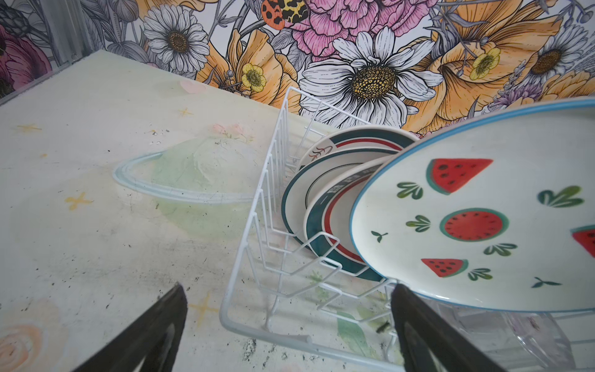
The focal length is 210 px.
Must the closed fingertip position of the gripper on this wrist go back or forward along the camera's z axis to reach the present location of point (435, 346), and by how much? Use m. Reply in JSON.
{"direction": "back", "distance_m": 0.024}

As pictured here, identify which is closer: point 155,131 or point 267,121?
point 155,131

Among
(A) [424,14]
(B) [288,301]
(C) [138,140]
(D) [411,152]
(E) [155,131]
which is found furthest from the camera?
(A) [424,14]

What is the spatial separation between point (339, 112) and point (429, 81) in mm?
223

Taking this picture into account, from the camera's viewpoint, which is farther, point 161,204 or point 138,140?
point 138,140

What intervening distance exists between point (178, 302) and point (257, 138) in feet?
1.187

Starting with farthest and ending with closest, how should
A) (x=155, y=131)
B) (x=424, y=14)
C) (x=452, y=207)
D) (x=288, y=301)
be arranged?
(x=424, y=14), (x=155, y=131), (x=288, y=301), (x=452, y=207)

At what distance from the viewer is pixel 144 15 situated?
415 millimetres

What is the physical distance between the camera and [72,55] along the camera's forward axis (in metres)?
0.428

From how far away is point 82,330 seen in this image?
0.575 feet

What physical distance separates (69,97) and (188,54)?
22.9 cm

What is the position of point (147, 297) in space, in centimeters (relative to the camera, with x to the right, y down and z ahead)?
(-13.9, 10.8, 20.3)

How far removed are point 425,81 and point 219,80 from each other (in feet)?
1.646

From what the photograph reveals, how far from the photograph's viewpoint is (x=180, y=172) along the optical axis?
0.310 meters

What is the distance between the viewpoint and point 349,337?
24.7 centimetres

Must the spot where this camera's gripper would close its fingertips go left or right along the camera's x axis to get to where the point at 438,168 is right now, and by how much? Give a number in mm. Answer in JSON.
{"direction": "right", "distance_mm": 100}

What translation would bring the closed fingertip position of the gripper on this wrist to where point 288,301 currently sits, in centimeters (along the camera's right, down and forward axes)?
(-0.1, 8.5, 15.5)

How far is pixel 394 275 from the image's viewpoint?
0.209 meters

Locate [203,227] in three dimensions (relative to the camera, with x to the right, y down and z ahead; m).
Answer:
(-0.110, 0.057, 0.266)

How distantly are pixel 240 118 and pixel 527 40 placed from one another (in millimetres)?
648

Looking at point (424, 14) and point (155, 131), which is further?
point (424, 14)

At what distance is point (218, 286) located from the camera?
0.757ft

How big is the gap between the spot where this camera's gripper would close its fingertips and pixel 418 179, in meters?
0.116

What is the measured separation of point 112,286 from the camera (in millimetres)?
199

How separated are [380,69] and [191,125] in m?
0.433

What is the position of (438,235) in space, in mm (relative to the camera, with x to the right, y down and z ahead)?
(124, 44, 174)

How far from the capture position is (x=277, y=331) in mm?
225
